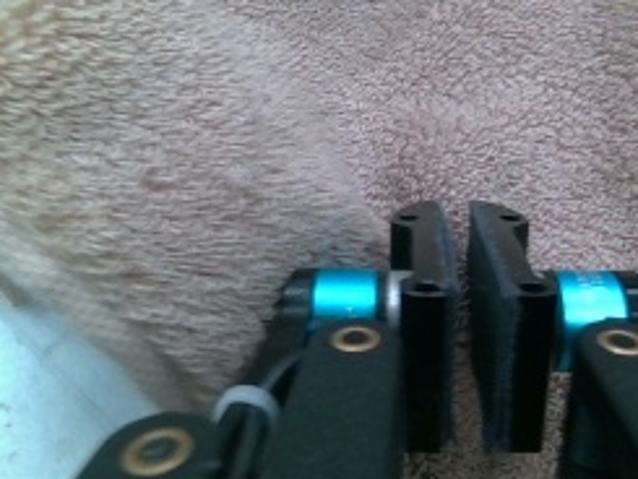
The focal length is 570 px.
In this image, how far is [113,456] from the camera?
61 millimetres

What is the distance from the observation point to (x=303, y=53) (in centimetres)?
12.9

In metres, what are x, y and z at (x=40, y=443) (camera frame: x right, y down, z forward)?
(-0.048, 0.036, 0.107)

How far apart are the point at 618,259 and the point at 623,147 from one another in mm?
33

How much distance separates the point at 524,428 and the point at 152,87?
8.7 cm

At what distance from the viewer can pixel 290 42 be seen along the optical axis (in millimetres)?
130

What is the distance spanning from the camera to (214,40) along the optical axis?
120 mm

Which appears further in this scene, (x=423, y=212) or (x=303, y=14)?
(x=303, y=14)

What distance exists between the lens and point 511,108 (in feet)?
0.45

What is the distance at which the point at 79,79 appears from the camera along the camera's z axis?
0.11 m

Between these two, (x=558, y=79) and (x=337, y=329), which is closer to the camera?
(x=337, y=329)

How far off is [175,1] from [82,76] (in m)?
0.03

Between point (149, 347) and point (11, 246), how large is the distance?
0.03m

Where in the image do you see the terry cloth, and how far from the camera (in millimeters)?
(628, 79), 137 millimeters

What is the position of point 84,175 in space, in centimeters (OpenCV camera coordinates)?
(-3.9, -1.1, 10.1)

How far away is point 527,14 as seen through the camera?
142 millimetres

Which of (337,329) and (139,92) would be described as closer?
(337,329)

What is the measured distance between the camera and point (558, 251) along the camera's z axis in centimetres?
11.4
